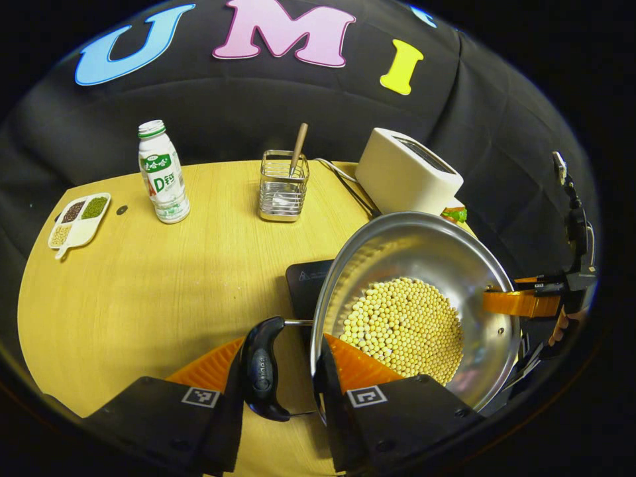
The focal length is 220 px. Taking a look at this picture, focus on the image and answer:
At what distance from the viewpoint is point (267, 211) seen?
35.1 centimetres

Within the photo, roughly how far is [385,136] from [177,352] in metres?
0.543

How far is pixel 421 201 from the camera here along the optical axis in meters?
0.349

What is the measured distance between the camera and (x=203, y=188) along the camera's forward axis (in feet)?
1.279

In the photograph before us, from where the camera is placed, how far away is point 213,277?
0.868ft

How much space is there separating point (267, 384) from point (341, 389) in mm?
39

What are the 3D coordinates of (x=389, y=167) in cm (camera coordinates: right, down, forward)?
(14.9, -16.0, 39.3)

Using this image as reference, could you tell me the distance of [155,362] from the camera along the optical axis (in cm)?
15.5

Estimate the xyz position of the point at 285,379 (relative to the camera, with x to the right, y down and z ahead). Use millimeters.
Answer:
(-29, 184, 191)

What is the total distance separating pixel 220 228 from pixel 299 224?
0.138 metres

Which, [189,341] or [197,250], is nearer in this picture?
[189,341]

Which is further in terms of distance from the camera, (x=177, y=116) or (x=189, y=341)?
(x=177, y=116)

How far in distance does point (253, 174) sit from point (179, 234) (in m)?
0.247

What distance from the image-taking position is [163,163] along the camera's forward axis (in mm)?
222

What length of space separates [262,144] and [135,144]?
14.56 inches

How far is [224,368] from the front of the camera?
0.082m

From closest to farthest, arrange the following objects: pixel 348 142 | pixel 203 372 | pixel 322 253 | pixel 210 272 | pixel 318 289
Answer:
pixel 203 372, pixel 318 289, pixel 210 272, pixel 322 253, pixel 348 142

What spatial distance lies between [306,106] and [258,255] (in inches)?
19.25

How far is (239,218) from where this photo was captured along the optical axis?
13.98 inches

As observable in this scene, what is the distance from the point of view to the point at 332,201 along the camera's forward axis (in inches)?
17.63

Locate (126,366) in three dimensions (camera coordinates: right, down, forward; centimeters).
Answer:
(-22.6, 18.4, 12.9)

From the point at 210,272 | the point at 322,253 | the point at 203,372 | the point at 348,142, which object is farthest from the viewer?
the point at 348,142

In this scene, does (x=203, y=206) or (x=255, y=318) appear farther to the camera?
(x=203, y=206)
